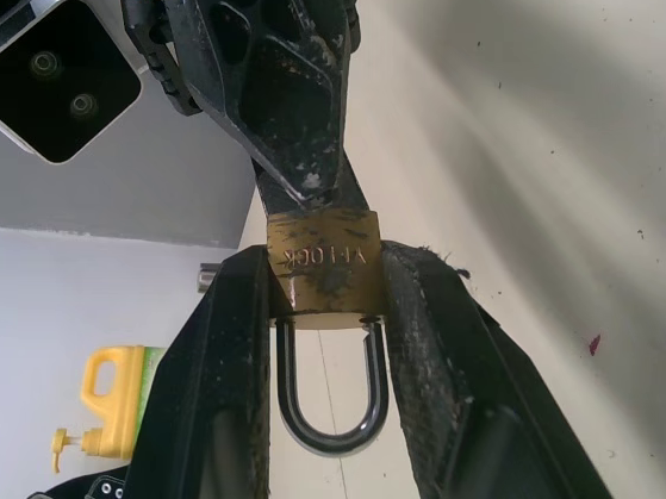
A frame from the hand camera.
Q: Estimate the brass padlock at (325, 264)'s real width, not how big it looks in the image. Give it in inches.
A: 0.8 inches
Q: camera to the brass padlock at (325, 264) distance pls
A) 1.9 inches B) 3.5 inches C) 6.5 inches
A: B
